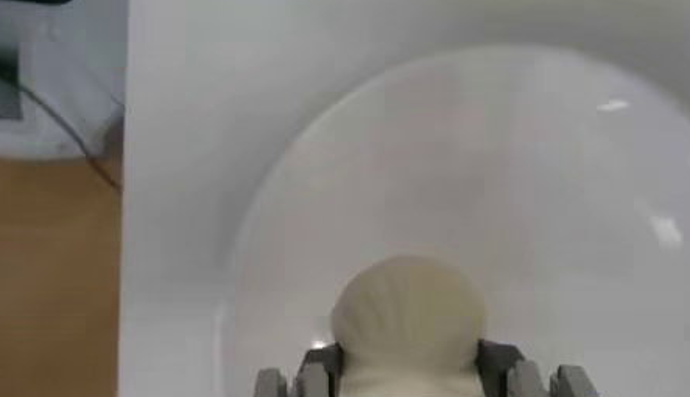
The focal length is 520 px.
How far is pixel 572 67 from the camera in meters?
0.273

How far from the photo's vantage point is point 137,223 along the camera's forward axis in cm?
29.0

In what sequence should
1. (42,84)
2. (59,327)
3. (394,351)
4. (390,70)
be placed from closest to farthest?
(394,351) < (390,70) < (42,84) < (59,327)

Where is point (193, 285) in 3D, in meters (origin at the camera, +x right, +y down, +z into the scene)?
(-0.082, 0.048, 0.289)

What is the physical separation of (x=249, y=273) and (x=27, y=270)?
979 millimetres

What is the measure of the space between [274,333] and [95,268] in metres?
0.907

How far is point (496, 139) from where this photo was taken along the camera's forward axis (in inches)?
11.12

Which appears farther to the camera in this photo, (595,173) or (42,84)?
(42,84)

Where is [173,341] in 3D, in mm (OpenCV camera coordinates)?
(-94, 79, 289)

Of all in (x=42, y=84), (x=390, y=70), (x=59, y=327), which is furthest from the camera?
(x=59, y=327)

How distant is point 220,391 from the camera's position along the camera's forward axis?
0.284 metres

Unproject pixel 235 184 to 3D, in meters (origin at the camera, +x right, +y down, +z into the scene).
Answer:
(-0.059, -0.007, 0.290)

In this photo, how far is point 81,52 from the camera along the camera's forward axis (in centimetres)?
80.9

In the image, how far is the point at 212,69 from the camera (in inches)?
11.47

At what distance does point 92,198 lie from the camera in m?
1.062

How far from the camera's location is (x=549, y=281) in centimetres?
28.6

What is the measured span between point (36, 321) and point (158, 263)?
946mm

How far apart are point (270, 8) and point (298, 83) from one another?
0.140ft

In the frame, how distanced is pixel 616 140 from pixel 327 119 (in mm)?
161

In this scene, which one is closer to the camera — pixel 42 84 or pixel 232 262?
pixel 232 262

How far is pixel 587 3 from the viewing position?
292 millimetres

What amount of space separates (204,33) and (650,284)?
0.288 meters
